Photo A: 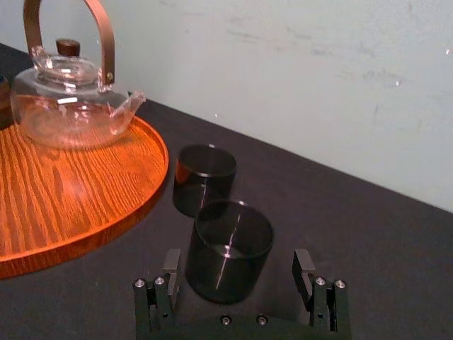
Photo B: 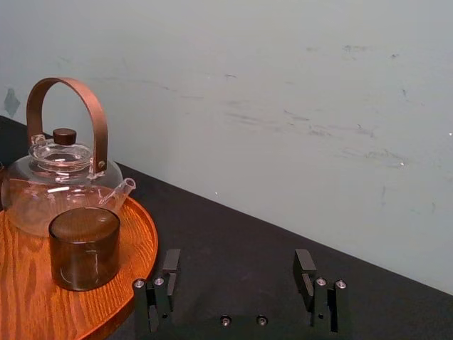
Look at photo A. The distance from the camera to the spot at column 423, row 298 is twenty-seven centimetres.
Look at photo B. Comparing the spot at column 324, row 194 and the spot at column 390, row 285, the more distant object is the spot at column 324, row 194.
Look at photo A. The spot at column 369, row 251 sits thirty-one centimetres from the camera.
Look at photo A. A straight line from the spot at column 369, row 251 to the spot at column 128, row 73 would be fifty-four centimetres long.
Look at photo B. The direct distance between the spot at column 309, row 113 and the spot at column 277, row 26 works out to thirteen centimetres.
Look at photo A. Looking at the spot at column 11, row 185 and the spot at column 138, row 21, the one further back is the spot at column 138, row 21.
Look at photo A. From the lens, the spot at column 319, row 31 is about forty-one centimetres away.
